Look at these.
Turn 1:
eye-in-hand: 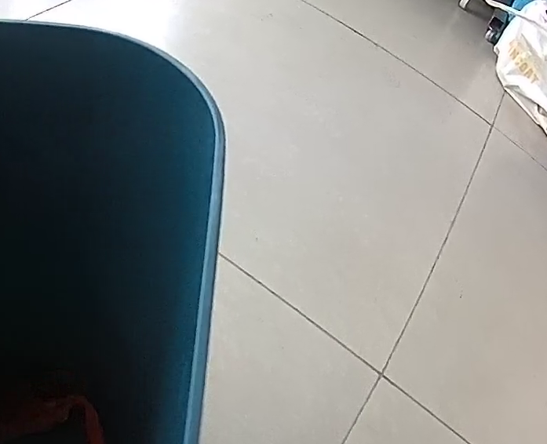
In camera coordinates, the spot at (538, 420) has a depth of 22 inches.
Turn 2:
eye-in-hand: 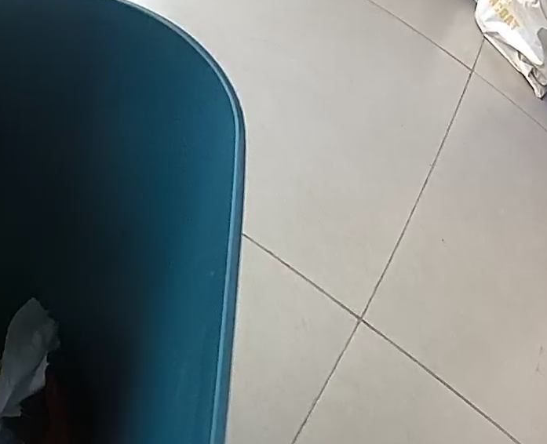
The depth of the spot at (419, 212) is 25 inches.
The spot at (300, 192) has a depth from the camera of 23 inches.
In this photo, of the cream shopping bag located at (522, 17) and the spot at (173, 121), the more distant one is the cream shopping bag located at (522, 17).
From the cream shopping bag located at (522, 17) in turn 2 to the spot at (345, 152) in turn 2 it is 22 inches.
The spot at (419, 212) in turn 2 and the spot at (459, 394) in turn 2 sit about 8 inches from each other.
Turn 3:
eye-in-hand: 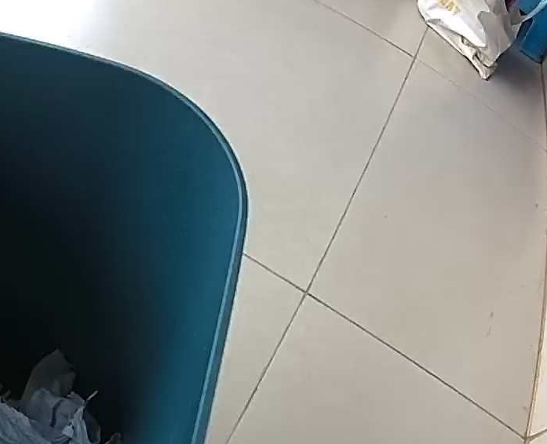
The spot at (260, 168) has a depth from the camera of 25 inches.
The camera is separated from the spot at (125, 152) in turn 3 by 8 inches.
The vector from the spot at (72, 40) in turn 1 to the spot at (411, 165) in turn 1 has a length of 25 inches.
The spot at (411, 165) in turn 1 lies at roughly 29 inches from the camera.
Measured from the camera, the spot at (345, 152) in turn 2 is 25 inches away.
